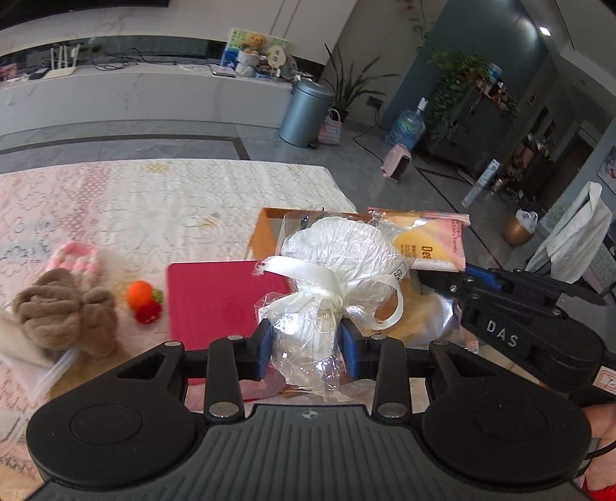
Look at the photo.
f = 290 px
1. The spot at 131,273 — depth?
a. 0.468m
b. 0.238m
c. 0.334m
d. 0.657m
c
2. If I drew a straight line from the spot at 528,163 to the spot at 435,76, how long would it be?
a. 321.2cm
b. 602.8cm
a
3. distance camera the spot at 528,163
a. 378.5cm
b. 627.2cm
a
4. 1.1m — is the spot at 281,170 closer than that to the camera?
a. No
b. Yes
b
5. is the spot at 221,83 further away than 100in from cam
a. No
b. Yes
a
